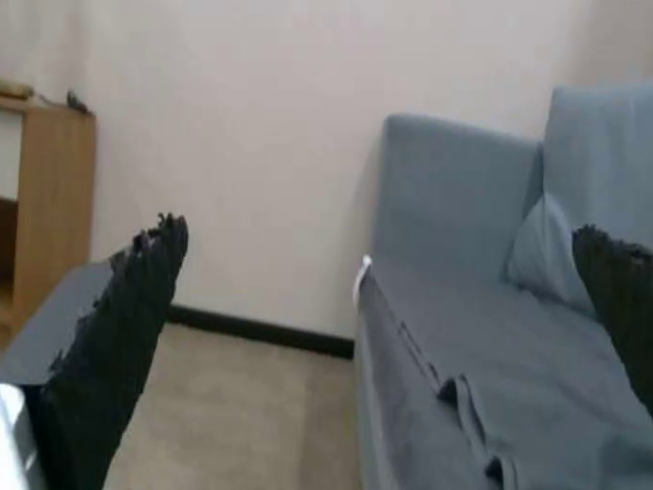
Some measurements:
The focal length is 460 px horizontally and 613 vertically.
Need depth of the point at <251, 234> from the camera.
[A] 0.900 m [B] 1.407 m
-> B
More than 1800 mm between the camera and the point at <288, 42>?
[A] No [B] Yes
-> A
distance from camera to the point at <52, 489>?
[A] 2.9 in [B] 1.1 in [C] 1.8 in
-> A
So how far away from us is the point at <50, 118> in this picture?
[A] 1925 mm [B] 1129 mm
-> B
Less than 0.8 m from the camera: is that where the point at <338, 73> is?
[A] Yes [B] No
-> B
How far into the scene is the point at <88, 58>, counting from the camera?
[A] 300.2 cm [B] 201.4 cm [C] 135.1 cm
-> C
